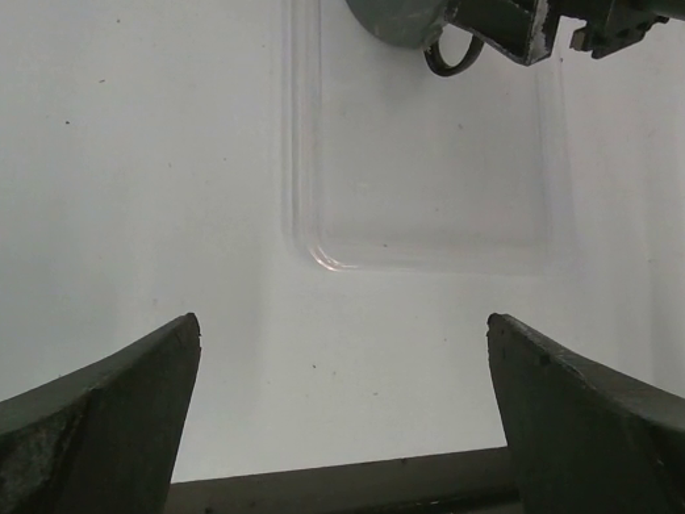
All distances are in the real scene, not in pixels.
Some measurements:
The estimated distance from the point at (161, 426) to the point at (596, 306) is 0.439 m.
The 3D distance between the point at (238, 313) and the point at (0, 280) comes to 0.119 m.
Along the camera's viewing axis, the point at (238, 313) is 0.302 m out.
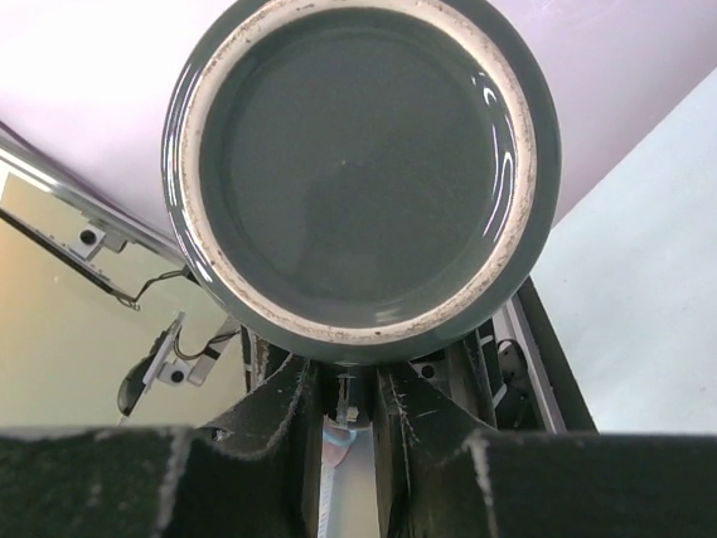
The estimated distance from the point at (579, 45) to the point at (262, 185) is 0.669 m.
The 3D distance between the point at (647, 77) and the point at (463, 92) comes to 0.689 m.
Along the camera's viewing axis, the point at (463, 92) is 0.103 m out.
